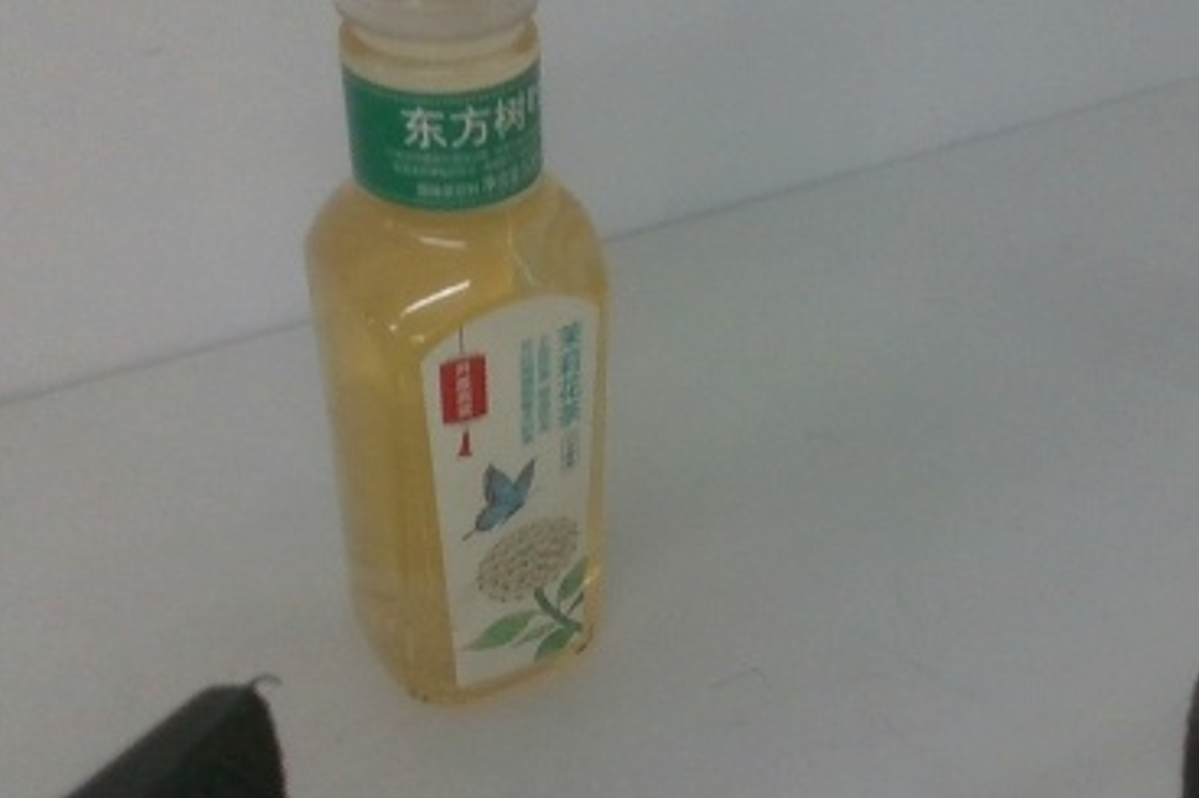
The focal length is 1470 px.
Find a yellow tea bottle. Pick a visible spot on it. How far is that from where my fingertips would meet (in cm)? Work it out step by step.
Where the fingertips would meet: pixel (735, 787), depth: about 11.9 cm
Yellow tea bottle: pixel (464, 343), depth: about 31.9 cm
Ahead = object depth - fingertip depth = 31.9 - 11.9 = 20.0 cm
Right of the fingertips: about -5.2 cm
Down from the fingertips: about -4.4 cm
Straight-line distance = sqrt(ahead^2 + right^2 + down^2) = sqrt(20.0^2 + (-5.2)^2 + (-4.4)^2) = 21.1 cm
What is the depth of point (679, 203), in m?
0.595
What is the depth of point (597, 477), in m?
0.374
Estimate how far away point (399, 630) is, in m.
0.383
